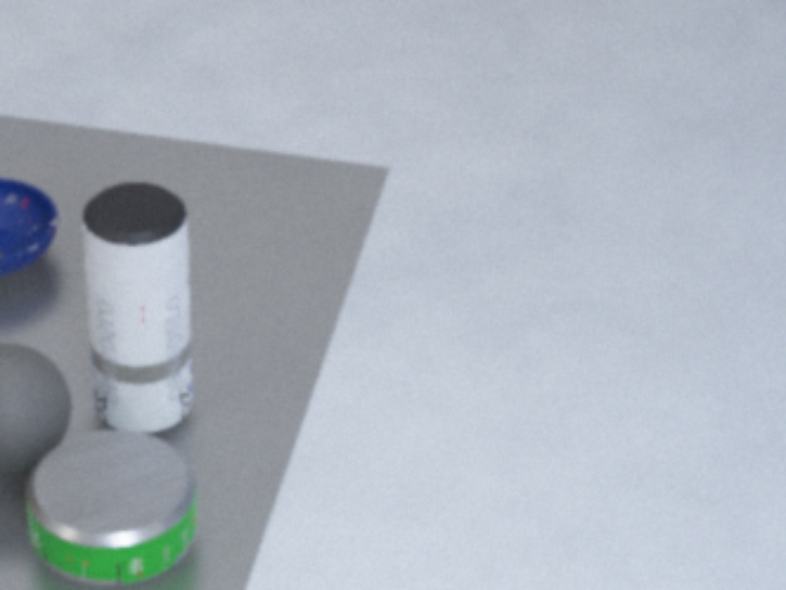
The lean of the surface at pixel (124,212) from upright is 90 deg.
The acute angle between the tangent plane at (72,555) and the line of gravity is 0 deg.
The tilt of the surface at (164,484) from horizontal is 0 deg.
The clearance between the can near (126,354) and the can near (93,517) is 3 centimeters.
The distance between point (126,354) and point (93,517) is 10 centimeters.
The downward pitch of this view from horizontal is 38 deg.
